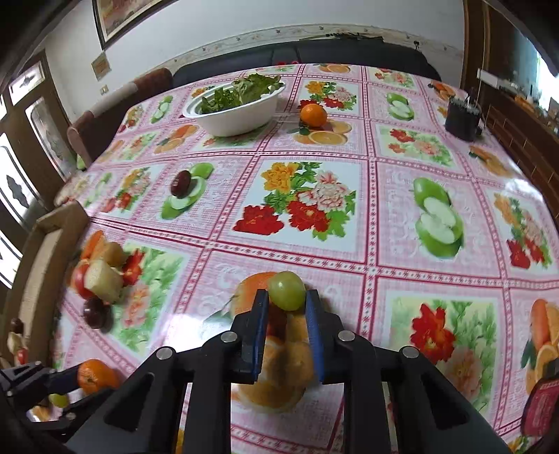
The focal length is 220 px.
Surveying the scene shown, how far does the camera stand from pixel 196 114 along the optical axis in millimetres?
235

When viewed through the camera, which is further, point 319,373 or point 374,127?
point 374,127

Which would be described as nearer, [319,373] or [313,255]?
[319,373]

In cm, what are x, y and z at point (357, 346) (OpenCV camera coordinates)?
(2.8, 4.1, 7.2)

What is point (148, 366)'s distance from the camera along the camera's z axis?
5.5 cm

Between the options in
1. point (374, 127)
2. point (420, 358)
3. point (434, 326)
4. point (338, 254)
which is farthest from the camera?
point (374, 127)

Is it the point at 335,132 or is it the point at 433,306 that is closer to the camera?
the point at 433,306

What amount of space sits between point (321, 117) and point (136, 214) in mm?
258

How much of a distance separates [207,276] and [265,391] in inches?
3.56

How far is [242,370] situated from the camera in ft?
0.215

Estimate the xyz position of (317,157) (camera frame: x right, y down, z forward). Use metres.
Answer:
(0.033, -0.087, 0.213)

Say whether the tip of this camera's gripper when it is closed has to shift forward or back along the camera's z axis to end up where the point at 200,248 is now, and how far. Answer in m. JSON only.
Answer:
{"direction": "forward", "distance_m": 0.037}

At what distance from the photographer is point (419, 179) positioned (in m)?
0.176

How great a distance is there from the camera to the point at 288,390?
0.100 meters

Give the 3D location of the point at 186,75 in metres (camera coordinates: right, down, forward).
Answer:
(-0.731, -1.217, 1.107)

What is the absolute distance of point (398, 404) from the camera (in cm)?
5.0

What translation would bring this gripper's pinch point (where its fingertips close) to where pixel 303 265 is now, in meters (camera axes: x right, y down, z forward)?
(0.011, -0.020, 0.017)

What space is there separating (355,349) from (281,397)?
6.2 centimetres

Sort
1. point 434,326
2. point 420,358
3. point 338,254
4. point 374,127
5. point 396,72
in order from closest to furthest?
point 420,358
point 434,326
point 338,254
point 374,127
point 396,72

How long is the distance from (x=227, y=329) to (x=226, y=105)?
0.272 meters

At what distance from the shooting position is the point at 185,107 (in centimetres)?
25.0

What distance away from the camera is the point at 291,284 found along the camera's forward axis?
119 millimetres

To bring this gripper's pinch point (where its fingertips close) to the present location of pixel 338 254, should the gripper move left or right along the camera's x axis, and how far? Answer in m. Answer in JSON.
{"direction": "right", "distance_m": 0.036}

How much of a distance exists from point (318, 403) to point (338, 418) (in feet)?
0.050

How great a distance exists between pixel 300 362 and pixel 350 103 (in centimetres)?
35.7

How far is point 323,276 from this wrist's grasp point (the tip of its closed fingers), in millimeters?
29

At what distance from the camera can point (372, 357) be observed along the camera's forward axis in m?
0.066
